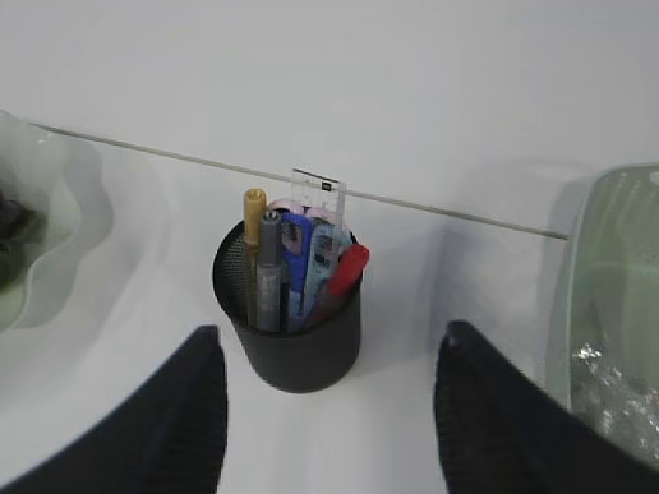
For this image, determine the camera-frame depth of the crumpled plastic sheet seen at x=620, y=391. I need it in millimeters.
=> 358 millimeters
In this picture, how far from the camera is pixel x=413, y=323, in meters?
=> 0.431 meters
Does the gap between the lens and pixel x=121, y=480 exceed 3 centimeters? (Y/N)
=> Y
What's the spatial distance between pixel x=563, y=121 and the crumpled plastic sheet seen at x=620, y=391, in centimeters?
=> 23.6 centimeters
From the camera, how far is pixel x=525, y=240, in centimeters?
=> 45.6 centimeters
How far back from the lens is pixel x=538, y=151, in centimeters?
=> 49.3 centimeters
